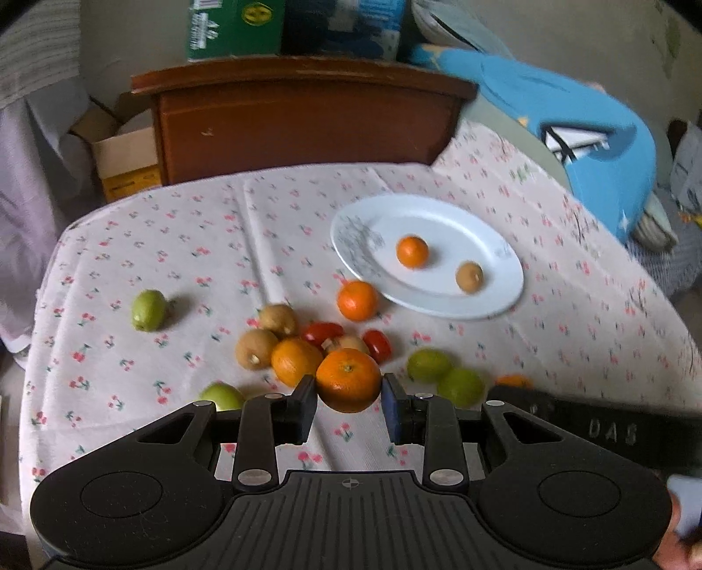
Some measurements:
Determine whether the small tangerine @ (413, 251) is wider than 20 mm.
Yes.
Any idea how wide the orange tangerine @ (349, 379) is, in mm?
30 mm.
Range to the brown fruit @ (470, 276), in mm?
278 mm.
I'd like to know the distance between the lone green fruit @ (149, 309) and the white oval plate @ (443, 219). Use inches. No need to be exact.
13 in.
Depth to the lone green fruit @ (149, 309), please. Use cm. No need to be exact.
21 cm.
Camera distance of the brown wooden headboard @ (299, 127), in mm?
392 mm.
